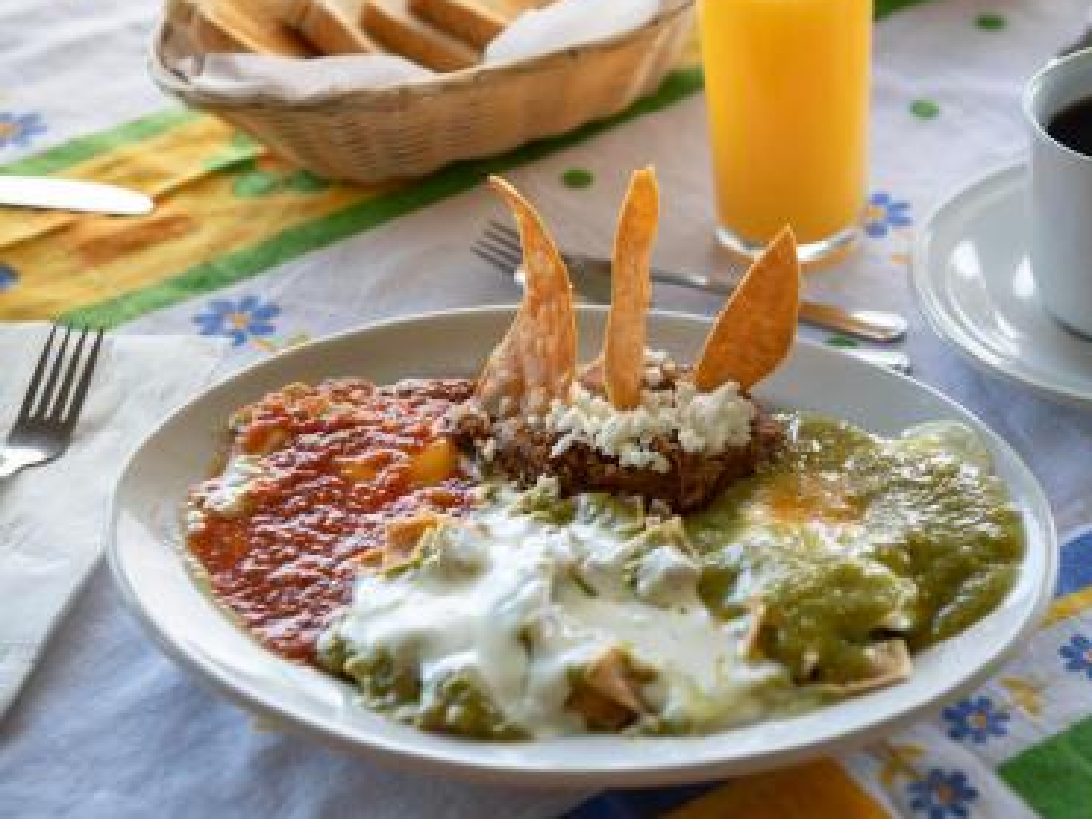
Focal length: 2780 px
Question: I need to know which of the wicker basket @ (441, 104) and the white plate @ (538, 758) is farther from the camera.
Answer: I think the wicker basket.

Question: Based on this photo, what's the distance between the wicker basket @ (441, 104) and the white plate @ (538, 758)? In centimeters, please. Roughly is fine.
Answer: About 34 cm, straight-line.

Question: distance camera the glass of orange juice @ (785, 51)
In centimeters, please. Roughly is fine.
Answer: It's roughly 100 cm from the lens.

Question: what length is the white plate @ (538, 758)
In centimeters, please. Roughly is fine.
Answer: Best guess, 28 cm.

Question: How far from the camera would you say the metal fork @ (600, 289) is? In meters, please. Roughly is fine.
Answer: I'd say 1.01 m.

